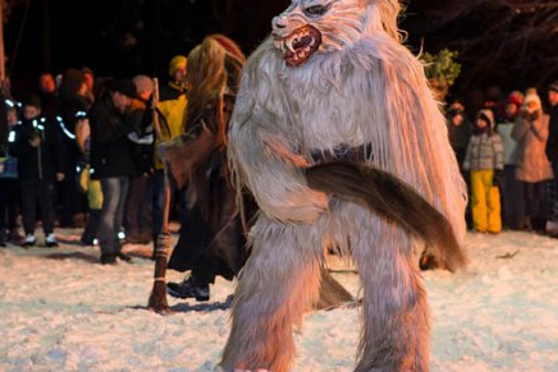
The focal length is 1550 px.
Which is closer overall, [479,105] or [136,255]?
[136,255]

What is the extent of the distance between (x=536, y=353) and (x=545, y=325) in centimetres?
144

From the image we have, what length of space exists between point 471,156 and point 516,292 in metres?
7.06

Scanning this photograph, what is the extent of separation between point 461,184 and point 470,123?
1283 centimetres

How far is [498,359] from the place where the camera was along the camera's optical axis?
8.82 meters

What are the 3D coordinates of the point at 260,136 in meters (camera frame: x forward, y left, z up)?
(7.73, 0.09, 0.25)

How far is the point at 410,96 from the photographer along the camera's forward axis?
7.62 m

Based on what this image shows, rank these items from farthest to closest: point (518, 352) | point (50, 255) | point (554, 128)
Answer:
point (554, 128)
point (50, 255)
point (518, 352)

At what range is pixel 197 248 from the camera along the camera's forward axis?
37.4 ft

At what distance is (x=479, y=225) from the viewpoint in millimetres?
19632

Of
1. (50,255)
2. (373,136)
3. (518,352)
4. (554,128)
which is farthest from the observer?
(554,128)

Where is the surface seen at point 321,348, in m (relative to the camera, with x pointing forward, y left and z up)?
(9.20, -0.25, -0.96)

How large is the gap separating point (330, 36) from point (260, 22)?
28.6 meters

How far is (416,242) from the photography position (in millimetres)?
7631

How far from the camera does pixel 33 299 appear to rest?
40.1 feet

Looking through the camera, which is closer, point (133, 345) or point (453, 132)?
point (133, 345)

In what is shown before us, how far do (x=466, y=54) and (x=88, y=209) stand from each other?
15.9 metres

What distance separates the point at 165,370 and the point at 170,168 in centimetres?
251

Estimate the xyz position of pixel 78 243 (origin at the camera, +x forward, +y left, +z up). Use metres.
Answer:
(17.63, 2.28, -0.66)

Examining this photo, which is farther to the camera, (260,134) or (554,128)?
(554,128)

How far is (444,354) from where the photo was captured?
907 cm

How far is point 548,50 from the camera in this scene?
29.8m

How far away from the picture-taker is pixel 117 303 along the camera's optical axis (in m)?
11.9
